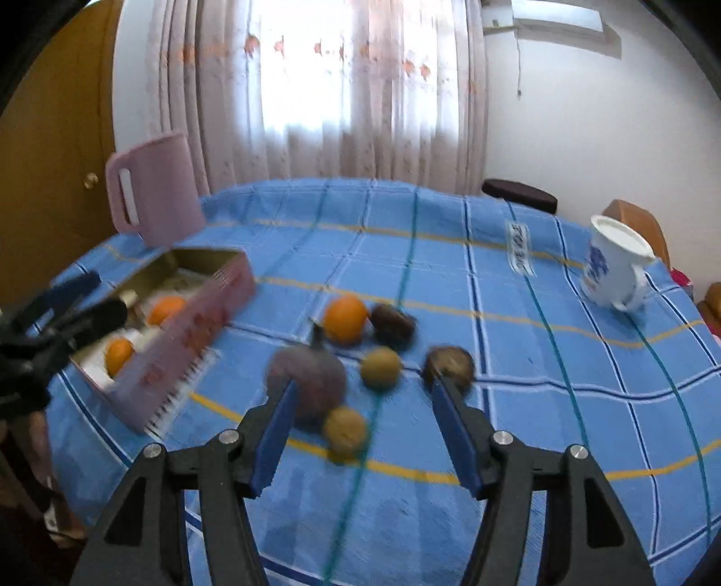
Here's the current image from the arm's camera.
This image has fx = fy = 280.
> how far is the point at (337,216) from the point at (506,117) in real life
Options: 234.8 cm | 166.0 cm | 332.1 cm | 117.4 cm
234.8 cm
> What depth does the camera see the point at (506,117) at?
Options: 170.4 cm | 103.1 cm
170.4 cm
> What is the distance between the camera and the point at (317,299)?
Options: 26.9 cm | 15.3 cm | 8.7 cm
26.9 cm
> How far is the point at (513,112) located from the point at (569,362)?
Options: 492.3 cm | 127.2 cm | 250.3 cm
250.3 cm
> Find the distance between the point at (513,112) and the camera.
Options: 46.1 cm | 107.4 cm | 163.9 cm | 70.3 cm
163.9 cm
